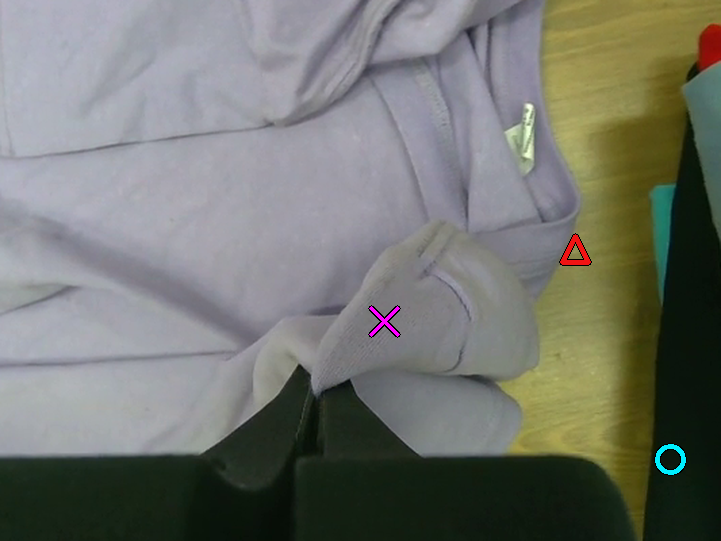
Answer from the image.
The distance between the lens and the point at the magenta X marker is 13.9 centimetres.
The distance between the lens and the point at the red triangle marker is 27.2 centimetres.
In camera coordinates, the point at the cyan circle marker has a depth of 23.8 centimetres.
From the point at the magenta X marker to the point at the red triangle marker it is 17.0 centimetres.
